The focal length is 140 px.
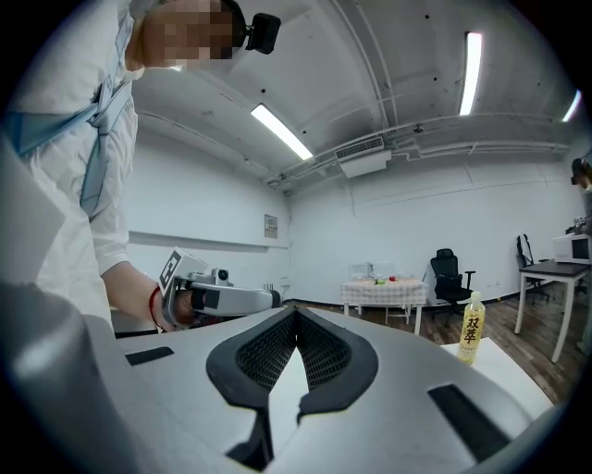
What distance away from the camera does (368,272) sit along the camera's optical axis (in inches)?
86.18

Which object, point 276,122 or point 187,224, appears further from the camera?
point 187,224

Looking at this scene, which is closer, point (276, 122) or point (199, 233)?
point (276, 122)

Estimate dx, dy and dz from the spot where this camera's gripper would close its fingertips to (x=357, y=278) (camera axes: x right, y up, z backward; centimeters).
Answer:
(100.5, -60.9, -208.2)

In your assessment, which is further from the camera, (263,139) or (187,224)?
(263,139)

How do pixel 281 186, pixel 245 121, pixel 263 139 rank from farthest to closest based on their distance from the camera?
pixel 281 186 > pixel 263 139 > pixel 245 121

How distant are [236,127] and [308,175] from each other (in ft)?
6.773

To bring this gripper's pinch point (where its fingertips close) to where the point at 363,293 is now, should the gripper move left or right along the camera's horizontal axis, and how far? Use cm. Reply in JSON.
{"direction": "right", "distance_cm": 79.9}

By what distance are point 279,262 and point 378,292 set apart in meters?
2.446

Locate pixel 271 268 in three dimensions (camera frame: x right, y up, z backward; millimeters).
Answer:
(-616, -718, -3228)

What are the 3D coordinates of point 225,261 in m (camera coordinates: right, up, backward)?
(-1.316, -0.419, -2.365)

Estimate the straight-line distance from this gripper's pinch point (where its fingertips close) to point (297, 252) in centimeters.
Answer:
350.9

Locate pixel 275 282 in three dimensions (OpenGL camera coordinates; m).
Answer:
(-0.541, -1.068, -3.265)

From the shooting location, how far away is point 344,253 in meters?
2.893

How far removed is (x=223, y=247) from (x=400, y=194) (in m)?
3.519

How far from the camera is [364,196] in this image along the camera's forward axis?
2751 mm

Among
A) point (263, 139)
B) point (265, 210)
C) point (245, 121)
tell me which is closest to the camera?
point (245, 121)

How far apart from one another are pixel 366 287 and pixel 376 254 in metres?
1.251

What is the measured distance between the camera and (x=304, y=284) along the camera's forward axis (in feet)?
11.048

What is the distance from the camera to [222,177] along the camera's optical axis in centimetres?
234.7

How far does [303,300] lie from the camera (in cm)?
333.3

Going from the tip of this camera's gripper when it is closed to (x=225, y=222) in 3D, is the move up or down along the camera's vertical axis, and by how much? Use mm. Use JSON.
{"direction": "up", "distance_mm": 340}

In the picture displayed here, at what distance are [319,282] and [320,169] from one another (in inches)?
100.97

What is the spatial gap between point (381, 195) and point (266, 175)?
2544mm

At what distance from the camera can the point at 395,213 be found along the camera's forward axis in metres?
2.372

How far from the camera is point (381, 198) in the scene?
2.548 m

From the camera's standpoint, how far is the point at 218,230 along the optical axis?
225.5cm
